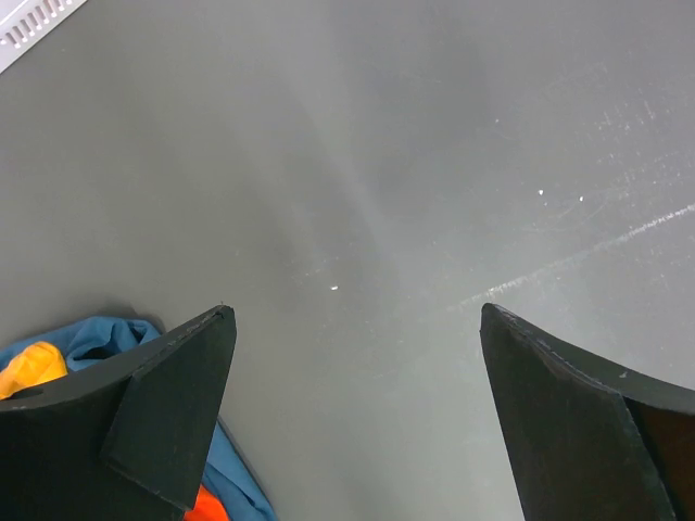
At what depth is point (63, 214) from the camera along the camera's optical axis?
282mm

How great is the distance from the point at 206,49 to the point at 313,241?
125 millimetres

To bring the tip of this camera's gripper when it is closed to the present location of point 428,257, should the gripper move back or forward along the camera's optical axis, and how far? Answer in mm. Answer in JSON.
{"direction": "forward", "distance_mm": 98}

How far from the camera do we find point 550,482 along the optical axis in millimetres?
95

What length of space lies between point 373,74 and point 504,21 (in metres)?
0.070

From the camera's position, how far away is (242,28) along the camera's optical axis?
9.16 inches

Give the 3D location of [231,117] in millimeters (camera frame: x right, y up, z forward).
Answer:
(-71, 84, 246)

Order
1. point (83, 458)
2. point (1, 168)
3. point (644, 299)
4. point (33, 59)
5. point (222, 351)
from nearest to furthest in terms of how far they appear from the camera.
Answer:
point (83, 458), point (222, 351), point (644, 299), point (33, 59), point (1, 168)

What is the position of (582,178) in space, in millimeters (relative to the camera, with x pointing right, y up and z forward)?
(121, 44, 222)

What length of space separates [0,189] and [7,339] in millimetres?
114

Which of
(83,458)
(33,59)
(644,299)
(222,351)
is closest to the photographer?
(83,458)

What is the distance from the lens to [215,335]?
12.9 cm

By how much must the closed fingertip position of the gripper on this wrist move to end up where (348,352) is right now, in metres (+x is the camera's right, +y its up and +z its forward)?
(-0.004, -0.039, 0.122)

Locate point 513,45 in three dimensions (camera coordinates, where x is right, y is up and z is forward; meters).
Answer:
(0.081, 0.109, 0.212)

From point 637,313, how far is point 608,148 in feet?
0.305

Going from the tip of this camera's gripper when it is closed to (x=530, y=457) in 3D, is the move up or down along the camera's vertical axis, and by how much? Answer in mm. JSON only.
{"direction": "down", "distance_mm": 30}

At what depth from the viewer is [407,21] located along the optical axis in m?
0.217

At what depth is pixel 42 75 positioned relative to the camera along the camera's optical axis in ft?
0.855

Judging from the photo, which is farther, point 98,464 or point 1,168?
point 1,168

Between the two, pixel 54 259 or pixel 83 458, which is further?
pixel 54 259

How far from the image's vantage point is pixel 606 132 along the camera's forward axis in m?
0.214

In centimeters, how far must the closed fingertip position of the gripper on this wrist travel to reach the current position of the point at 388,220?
10.7

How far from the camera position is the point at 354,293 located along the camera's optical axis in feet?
0.855

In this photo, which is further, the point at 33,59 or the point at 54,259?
the point at 54,259

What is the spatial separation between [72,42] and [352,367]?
0.860 ft

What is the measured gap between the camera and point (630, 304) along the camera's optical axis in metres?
0.234

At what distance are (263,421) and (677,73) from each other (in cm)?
31.3
